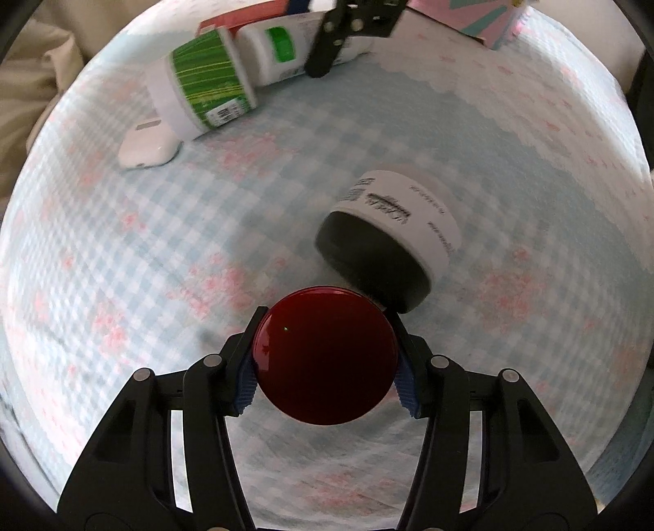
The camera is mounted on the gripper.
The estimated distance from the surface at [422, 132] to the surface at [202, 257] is 16.2 cm.
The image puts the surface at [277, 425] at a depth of 11.5 cm.
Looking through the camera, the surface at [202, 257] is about 13.5 cm away.
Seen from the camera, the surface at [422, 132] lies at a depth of 14.7 cm.
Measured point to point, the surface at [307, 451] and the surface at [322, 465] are 1.3 cm apart.
